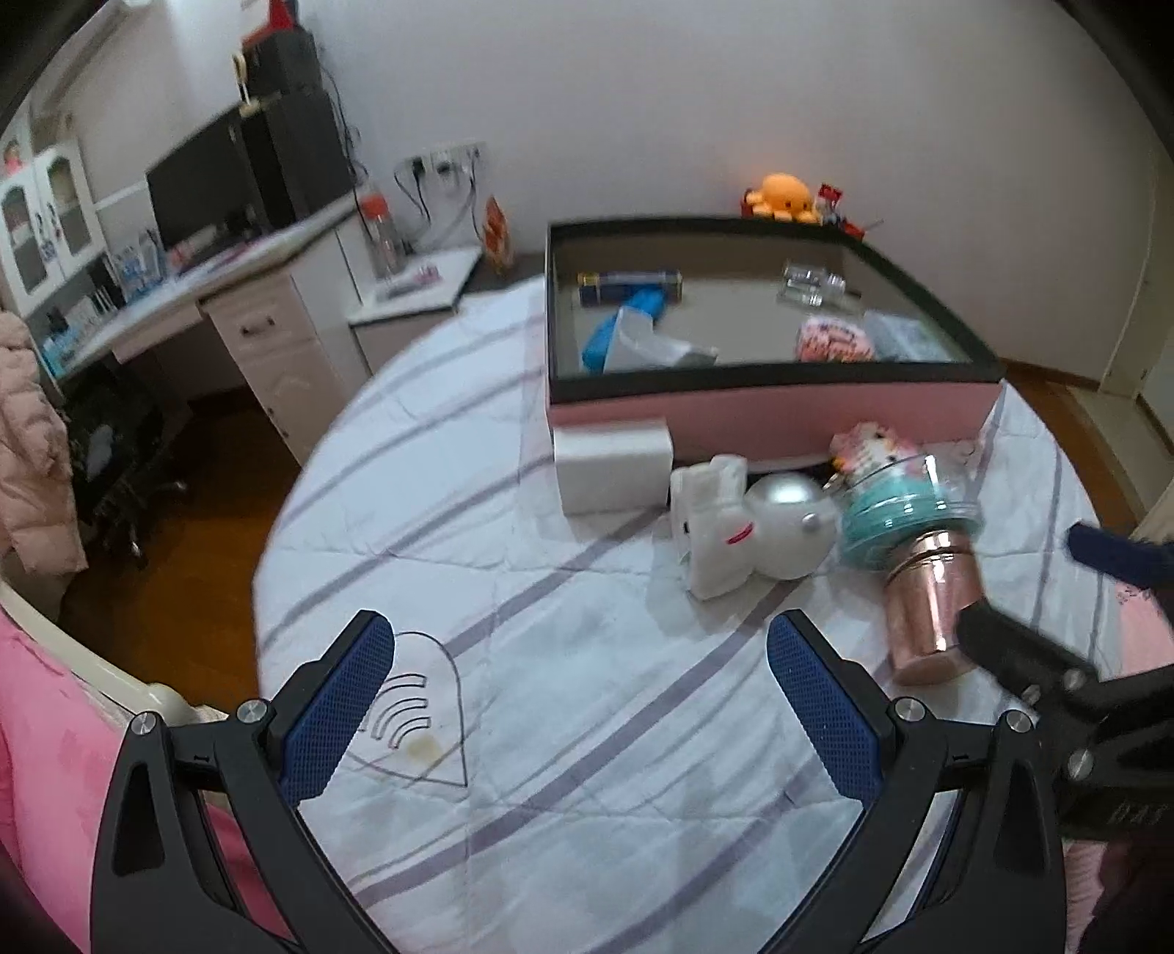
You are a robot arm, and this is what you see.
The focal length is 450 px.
A vertical line starts at the photo's centre and slides sideways. To cross the silver ball before reaching a side edge, which way should it slide, left or right? Answer in JSON.
Answer: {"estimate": "right"}
Scanning the photo from its right edge to its left, does the centre come after or before the silver ball? Answer in JSON.
Answer: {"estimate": "after"}
